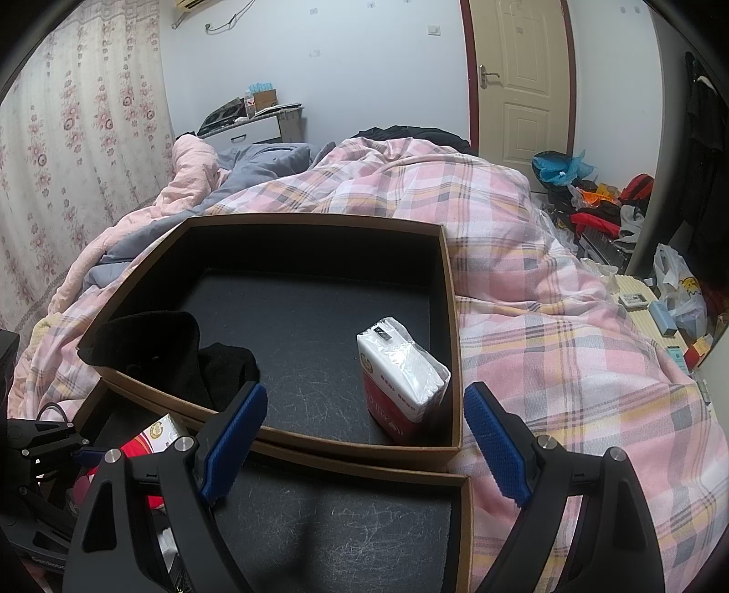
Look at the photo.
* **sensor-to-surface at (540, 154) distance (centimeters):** 148
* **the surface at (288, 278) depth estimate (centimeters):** 32
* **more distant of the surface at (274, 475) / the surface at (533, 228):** surface at (533, 228)
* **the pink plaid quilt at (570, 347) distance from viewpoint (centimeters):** 15
